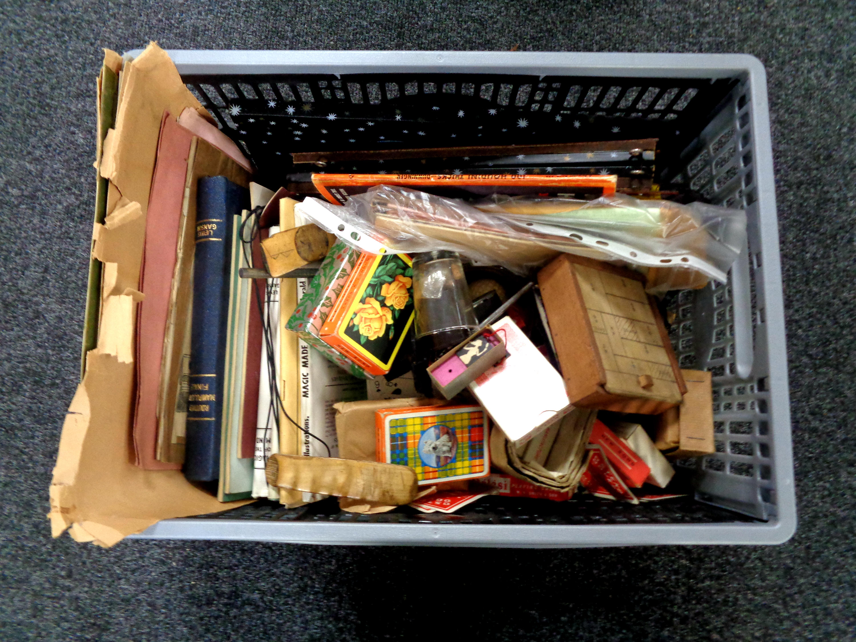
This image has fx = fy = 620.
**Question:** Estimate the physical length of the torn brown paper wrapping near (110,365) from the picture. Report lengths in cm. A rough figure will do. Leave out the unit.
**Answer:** 33

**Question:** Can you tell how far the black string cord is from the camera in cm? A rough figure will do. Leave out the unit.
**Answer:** 51

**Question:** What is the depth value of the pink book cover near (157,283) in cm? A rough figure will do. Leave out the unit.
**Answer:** 46

